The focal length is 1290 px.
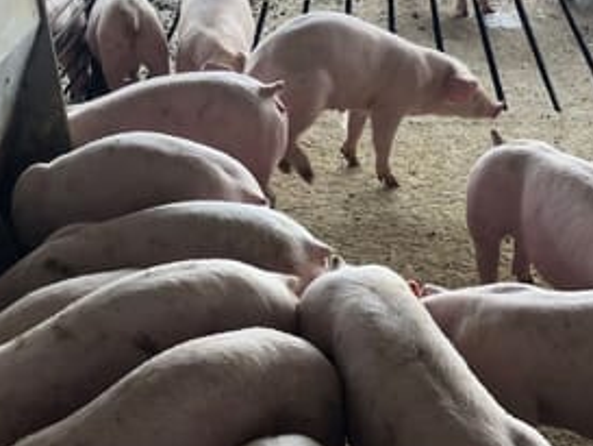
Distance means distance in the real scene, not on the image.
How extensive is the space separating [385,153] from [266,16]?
6.66ft

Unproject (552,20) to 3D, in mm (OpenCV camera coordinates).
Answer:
(1132, -892, 5686)

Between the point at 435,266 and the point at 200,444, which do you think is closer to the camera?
the point at 200,444

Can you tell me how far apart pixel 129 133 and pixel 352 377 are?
1.13m

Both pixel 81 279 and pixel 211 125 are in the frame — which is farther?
pixel 211 125

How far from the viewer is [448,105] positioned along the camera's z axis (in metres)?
4.20

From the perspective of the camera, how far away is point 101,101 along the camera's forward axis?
3413 mm

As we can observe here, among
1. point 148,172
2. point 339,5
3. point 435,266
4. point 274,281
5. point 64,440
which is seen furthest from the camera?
point 339,5

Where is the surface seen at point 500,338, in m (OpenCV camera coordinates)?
(0.38, 0.21, 2.38)

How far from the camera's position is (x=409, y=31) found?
5.58 metres

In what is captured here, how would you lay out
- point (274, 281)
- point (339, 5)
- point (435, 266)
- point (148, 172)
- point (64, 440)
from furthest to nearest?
1. point (339, 5)
2. point (435, 266)
3. point (148, 172)
4. point (274, 281)
5. point (64, 440)

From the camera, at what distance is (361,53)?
13.1 ft

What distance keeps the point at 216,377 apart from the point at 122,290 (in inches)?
12.1

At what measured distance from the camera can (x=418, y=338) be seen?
215 centimetres

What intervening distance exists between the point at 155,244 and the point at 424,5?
366 centimetres

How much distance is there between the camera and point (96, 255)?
264 cm

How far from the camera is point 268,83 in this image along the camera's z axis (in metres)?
3.73

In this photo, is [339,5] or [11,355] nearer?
[11,355]

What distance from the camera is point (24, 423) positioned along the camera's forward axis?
2.12m

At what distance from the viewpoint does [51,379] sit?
215cm

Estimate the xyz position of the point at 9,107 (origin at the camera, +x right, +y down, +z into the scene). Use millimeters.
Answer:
(-664, -267, 3001)

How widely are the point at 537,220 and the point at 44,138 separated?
1.18m

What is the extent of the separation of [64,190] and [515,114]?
7.00 ft
